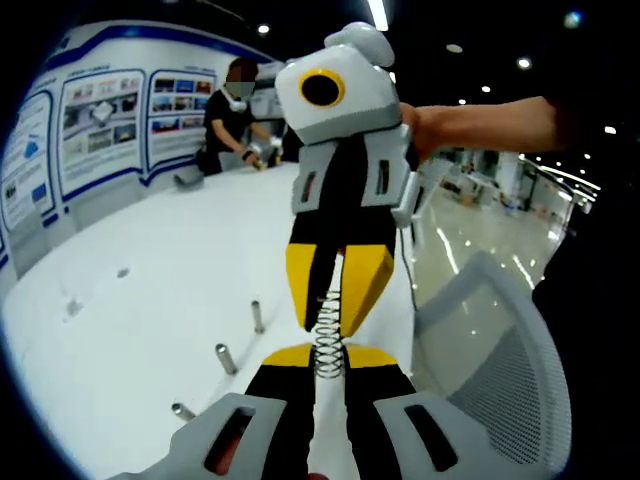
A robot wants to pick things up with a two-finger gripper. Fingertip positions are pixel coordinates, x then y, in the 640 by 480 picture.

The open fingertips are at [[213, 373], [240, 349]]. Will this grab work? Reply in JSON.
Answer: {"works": true}

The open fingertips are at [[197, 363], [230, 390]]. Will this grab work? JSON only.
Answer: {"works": false, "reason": "misses"}

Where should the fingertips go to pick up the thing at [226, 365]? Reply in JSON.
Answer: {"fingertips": [[204, 371], [248, 351]]}

